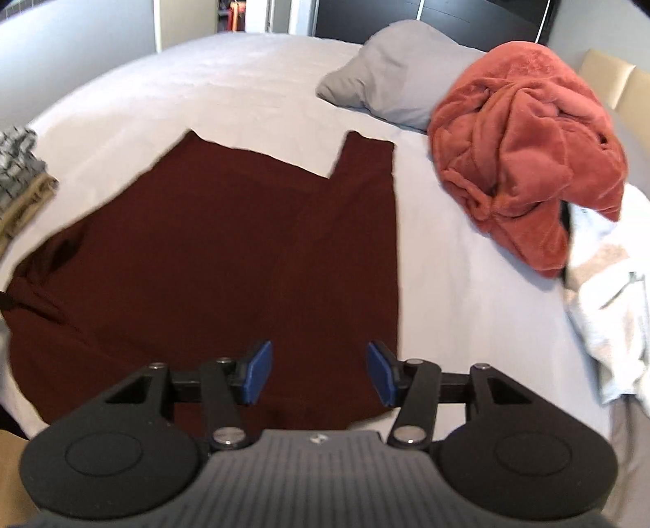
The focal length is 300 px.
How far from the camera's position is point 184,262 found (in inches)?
11.91

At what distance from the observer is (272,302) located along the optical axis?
288mm

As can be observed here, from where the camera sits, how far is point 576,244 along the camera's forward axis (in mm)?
352

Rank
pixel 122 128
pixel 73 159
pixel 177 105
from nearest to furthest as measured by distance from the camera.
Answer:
pixel 73 159
pixel 122 128
pixel 177 105

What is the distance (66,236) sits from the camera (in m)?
0.282

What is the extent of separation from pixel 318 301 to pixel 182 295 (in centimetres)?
13.5

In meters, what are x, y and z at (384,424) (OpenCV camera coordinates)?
(0.052, 0.137, 0.236)

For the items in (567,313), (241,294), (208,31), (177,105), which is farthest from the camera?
(208,31)

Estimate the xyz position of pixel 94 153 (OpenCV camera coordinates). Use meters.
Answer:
(-0.433, -0.213, 0.433)

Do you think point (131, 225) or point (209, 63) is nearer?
point (131, 225)

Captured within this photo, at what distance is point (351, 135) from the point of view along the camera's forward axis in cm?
52.1

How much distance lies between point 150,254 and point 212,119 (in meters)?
0.358

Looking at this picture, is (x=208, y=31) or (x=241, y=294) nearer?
(x=241, y=294)

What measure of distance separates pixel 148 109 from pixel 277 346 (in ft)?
2.080

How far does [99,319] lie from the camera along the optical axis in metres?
0.243

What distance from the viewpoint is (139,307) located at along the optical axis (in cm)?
26.1

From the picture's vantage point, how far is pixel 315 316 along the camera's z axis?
0.925 feet

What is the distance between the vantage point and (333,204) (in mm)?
384

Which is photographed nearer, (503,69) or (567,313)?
(567,313)

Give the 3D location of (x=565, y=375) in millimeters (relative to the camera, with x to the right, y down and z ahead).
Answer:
(301, 136, 278)

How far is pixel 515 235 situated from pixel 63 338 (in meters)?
0.549

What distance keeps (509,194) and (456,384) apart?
367 mm

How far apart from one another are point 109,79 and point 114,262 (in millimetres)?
958
